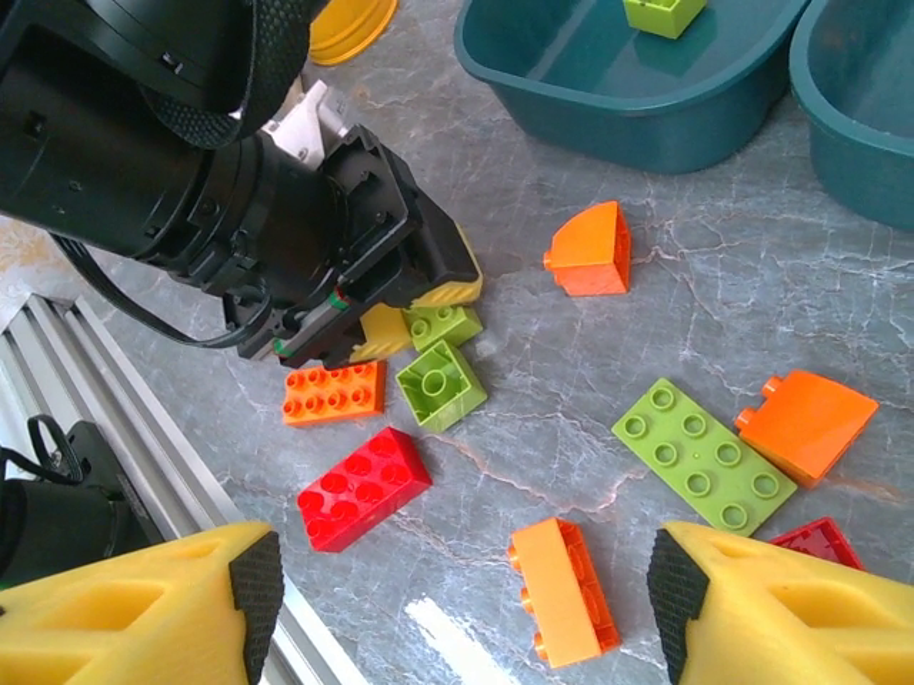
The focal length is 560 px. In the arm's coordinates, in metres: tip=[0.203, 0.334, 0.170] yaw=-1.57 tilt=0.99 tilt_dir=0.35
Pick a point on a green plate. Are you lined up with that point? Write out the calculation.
Green plate: at (696, 455)
Spot straight below the gripper: (648, 578)
Gap right in the image: about 0.027 m
Gap up in the image: about 0.043 m
Image right, in the arm's axes = (cos(yaw), sin(yaw)) = (cos(-1.57), sin(-1.57)) = (0.001, -1.000)
Image up, in the arm's axes = (-sin(yaw), cos(yaw)) = (1.000, 0.001)
Move = gap right * image right + gap up * image up = 0.027 * (0.001, -1.000) + 0.043 * (1.000, 0.001) = (0.043, -0.027) m
Target = tip + move = (0.203, 0.334) + (0.043, -0.027) = (0.246, 0.307) m
Length of the move = sqrt(0.043^2 + (-0.027)^2) = 0.051 m
Lined up (within 0.02 m)? 0.051 >= 0.02, so no
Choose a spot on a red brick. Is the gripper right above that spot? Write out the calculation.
Red brick: at (364, 485)
Spot straight below the gripper: (648, 578)
Gap right in the image: about -0.121 m
Gap up in the image: about 0.043 m
Image right, in the arm's axes = (cos(yaw), sin(yaw)) = (cos(-1.57), sin(-1.57)) = (0.001, -1.000)
Image up, in the arm's axes = (-sin(yaw), cos(yaw)) = (1.000, 0.001)
Move = gap right * image right + gap up * image up = -0.121 * (0.001, -1.000) + 0.043 * (1.000, 0.001) = (0.043, 0.121) m
Target = tip + move = (0.203, 0.334) + (0.043, 0.121) = (0.246, 0.455) m
Length of the move = sqrt(0.043^2 + 0.121^2) = 0.128 m
Lined up (within 0.02 m)? 0.128 >= 0.02, so no
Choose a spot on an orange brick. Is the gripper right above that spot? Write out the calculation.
Orange brick: at (564, 591)
Spot straight below the gripper: (648, 578)
Gap right in the image: about -0.023 m
Gap up in the image: about -0.005 m
Image right, in the arm's axes = (cos(yaw), sin(yaw)) = (cos(-1.57), sin(-1.57)) = (0.001, -1.000)
Image up, in the arm's axes = (-sin(yaw), cos(yaw)) = (1.000, 0.001)
Move = gap right * image right + gap up * image up = -0.023 * (0.001, -1.000) + (-0.005) * (1.000, 0.001) = (-0.005, 0.023) m
Target = tip + move = (0.203, 0.334) + (-0.005, 0.023) = (0.198, 0.357) m
Length of the move = sqrt((-0.005)^2 + 0.023^2) = 0.024 m
Lined up (within 0.02 m)? 0.024 >= 0.02, so no
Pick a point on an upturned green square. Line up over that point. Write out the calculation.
Upturned green square: at (442, 384)
Spot straight below the gripper: (648, 578)
Gap right in the image: about -0.084 m
Gap up in the image: about 0.090 m
Image right, in the arm's axes = (cos(yaw), sin(yaw)) = (cos(-1.57), sin(-1.57)) = (0.001, -1.000)
Image up, in the arm's axes = (-sin(yaw), cos(yaw)) = (1.000, 0.001)
Move = gap right * image right + gap up * image up = -0.084 * (0.001, -1.000) + 0.090 * (1.000, 0.001) = (0.090, 0.084) m
Target = tip + move = (0.203, 0.334) + (0.090, 0.084) = (0.293, 0.418) m
Length of the move = sqrt(0.090^2 + 0.084^2) = 0.123 m
Lined up already (within 0.02 m)? 0.123 >= 0.02, so no
